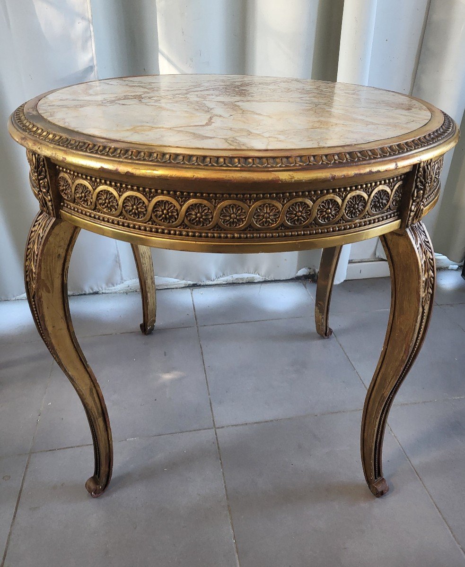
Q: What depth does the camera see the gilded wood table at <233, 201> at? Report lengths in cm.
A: 97.1 centimetres
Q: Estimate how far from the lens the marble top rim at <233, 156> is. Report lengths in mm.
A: 953 millimetres
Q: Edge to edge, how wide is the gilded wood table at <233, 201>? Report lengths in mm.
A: 689 millimetres
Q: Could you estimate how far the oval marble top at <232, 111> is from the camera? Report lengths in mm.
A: 1158 millimetres
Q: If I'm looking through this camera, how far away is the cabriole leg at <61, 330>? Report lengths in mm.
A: 1186 millimetres
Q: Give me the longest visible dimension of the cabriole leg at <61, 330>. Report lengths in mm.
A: 488 millimetres
